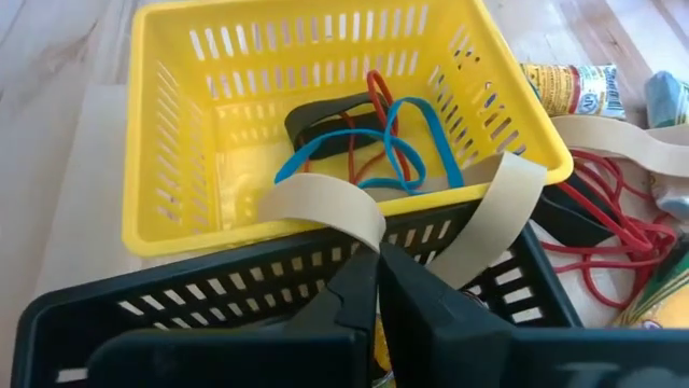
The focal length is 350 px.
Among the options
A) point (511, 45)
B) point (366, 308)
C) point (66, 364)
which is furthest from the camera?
point (511, 45)

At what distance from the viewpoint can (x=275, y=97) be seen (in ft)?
0.647

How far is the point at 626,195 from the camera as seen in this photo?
0.595ft

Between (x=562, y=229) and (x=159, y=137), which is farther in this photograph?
(x=562, y=229)

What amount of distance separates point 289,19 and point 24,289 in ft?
0.545

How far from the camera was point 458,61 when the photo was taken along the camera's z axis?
173 millimetres

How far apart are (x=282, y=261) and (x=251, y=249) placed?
0.036ft

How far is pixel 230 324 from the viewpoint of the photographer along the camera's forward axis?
0.448 ft

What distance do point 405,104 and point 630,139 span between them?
10.8 cm

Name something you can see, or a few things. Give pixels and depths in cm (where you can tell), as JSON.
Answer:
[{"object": "wide tan band", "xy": [322, 199]}, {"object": "yellow basket", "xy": [172, 216], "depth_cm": 12.7}]

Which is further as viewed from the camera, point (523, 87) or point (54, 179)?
point (54, 179)

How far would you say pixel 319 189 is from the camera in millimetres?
103

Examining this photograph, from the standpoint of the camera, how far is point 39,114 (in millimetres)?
186

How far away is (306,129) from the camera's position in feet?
0.578

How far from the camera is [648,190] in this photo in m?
0.179

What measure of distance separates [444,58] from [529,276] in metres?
0.120

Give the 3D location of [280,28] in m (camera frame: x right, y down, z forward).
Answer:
(-0.032, -0.080, 0.165)

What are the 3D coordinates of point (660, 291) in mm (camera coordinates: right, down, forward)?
(133, 40, 147)
